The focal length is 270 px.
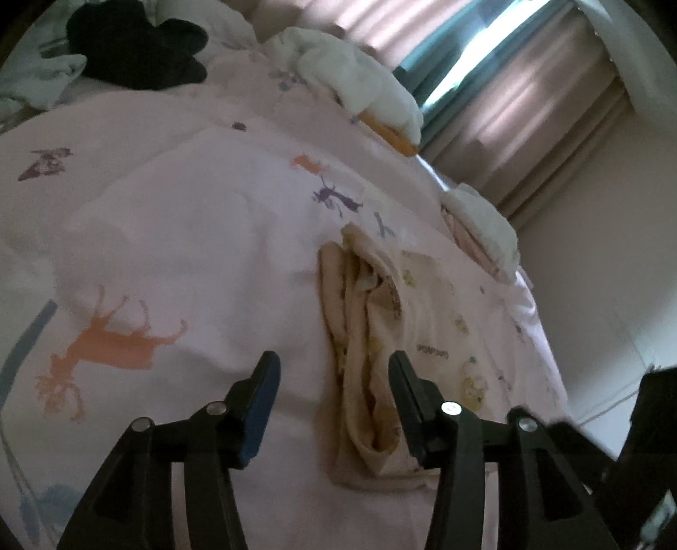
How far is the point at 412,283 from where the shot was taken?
246mm

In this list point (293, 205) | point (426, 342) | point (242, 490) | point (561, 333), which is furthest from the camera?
point (561, 333)

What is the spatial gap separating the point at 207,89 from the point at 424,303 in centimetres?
53.4

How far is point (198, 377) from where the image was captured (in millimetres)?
111

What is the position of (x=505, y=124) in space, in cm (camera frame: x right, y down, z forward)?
(92.9, -86.3, 115.5)

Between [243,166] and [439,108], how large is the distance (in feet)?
4.09

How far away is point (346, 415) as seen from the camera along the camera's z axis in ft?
0.46

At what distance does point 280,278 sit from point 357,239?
0.236 feet

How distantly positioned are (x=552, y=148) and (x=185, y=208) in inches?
75.03

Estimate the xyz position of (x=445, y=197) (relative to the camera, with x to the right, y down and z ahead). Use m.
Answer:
(0.268, -0.198, 0.633)

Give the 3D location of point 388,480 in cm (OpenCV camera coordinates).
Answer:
(2.9, 12.0, 12.5)

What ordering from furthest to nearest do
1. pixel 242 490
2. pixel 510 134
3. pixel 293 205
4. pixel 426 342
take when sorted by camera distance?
pixel 510 134, pixel 293 205, pixel 426 342, pixel 242 490

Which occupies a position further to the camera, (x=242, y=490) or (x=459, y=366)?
(x=459, y=366)

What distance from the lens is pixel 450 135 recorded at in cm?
118.2

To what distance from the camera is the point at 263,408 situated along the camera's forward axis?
0.09 meters

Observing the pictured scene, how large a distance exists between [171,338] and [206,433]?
7.0 cm

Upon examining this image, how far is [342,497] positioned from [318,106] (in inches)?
25.92

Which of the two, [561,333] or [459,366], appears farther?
[561,333]

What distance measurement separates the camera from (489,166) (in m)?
1.31

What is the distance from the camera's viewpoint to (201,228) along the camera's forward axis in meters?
0.18

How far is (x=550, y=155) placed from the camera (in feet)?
3.96

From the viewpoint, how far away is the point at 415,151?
0.73 m

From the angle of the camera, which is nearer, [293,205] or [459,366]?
[459,366]
